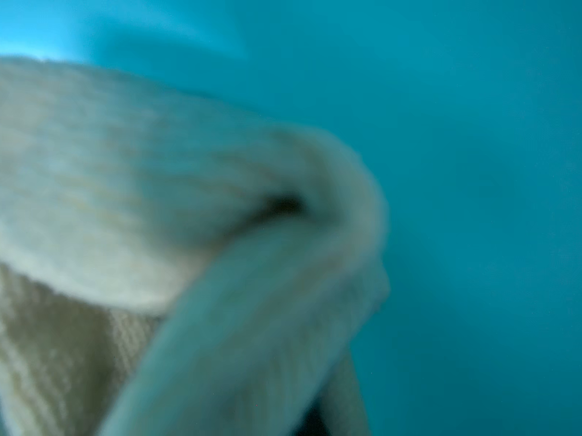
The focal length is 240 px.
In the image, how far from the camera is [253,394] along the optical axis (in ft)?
0.256

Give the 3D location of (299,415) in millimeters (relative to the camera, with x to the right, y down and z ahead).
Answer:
(2, 53, 71)

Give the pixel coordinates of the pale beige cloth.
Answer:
[102,181]

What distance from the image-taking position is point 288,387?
8.1cm

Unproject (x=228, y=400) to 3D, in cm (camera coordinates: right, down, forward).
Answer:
(-2.0, 5.5, 7.7)

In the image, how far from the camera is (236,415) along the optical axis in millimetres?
77

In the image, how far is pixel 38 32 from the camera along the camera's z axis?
0.211 feet

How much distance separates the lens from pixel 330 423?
3.58 inches

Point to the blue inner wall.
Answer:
(487, 189)

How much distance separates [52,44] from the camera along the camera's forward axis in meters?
0.065

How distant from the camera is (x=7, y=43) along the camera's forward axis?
62 mm

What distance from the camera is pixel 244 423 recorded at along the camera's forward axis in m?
0.067
